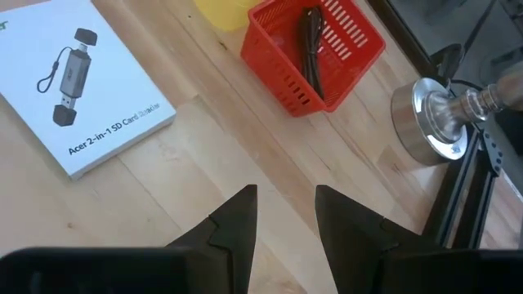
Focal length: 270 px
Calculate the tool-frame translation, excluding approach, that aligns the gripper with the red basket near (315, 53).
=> 4.7 cm to the right; 5.1 cm up
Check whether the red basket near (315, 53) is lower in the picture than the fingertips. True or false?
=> false
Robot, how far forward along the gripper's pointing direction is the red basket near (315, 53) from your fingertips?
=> approximately 21.4 cm
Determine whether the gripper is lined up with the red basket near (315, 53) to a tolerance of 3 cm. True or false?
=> false
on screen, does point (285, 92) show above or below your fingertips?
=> above
